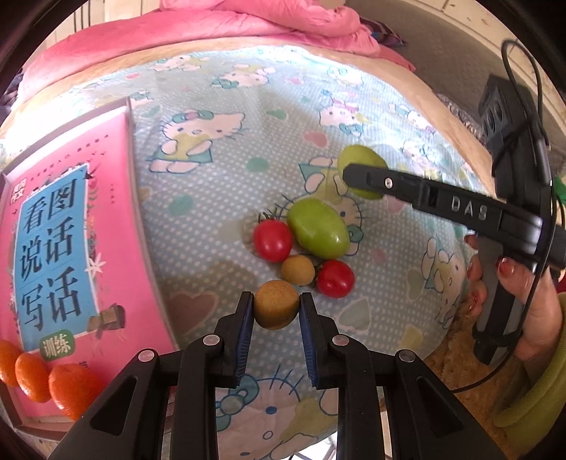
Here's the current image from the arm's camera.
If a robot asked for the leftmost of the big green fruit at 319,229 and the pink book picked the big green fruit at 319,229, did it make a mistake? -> yes
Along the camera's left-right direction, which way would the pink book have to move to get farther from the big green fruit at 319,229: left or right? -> left
